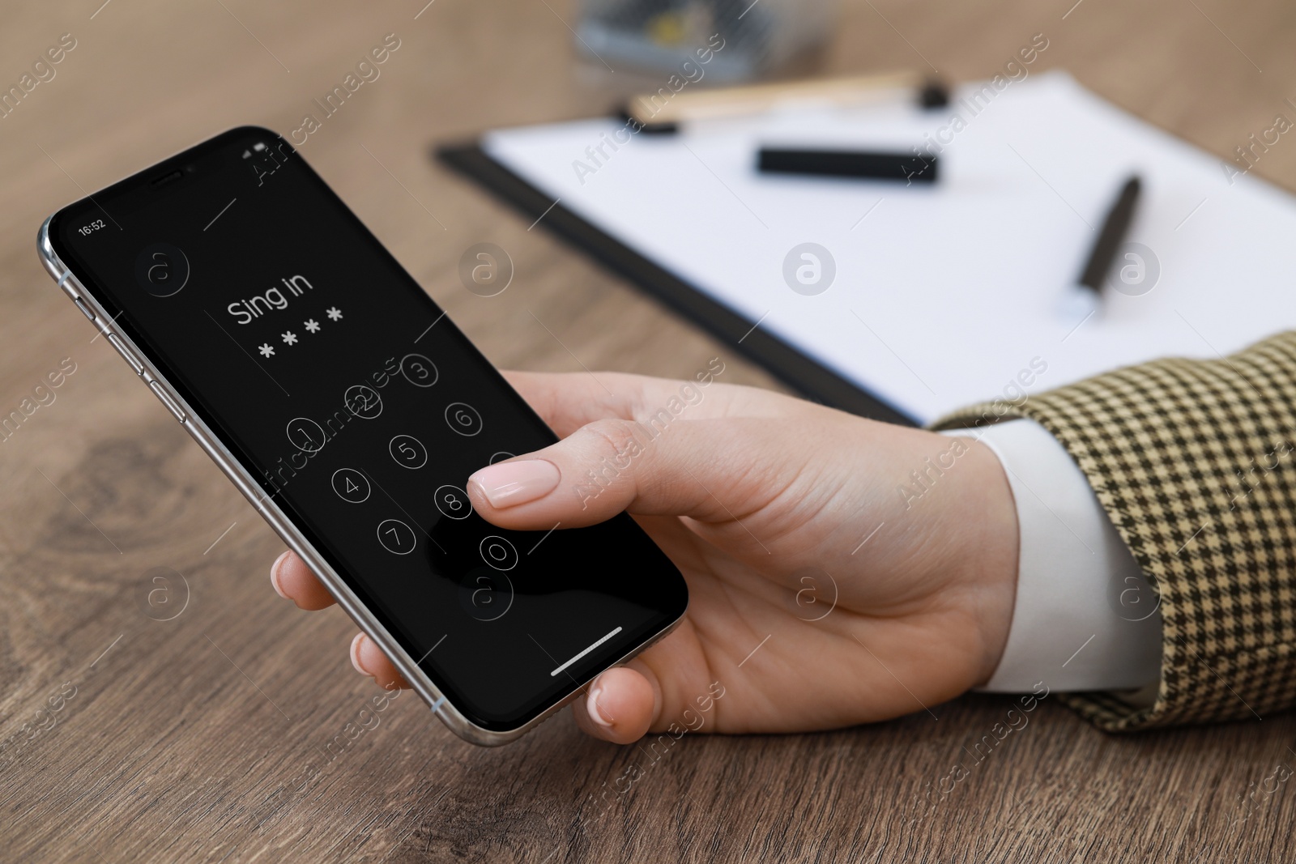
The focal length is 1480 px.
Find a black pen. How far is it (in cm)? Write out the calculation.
Pixel: (1106, 248)
Endpoints: (1080, 311), (1137, 175)
Span in pixels = sqrt((1137 - 1080)^2 + (311 - 175)^2) = 147 px
Real span ≈ 4.4 cm
Depth = focal length * real span / span in pixels = 1480 * 4.4 / 147 = 44.3 cm
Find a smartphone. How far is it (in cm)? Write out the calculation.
Pixel: (354, 427)
Endpoints: (126, 179), (587, 682)
Span in pixels = sqrt((587 - 126)^2 + (682 - 179)^2) = 682 px
Real span ≈ 14.5 cm
Depth = focal length * real span / span in pixels = 1480 * 14.5 / 682 = 31.5 cm
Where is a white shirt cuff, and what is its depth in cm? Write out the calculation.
Pixel: (1069, 578)
Endpoints: (1021, 420), (1103, 689)
Span in pixels = sqrt((1103 - 1021)^2 + (689 - 420)^2) = 281 px
Real span ≈ 6.4 cm
Depth = focal length * real span / span in pixels = 1480 * 6.4 / 281 = 33.7 cm
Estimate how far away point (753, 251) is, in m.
0.445
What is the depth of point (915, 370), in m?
0.404
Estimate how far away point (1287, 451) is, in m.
0.332
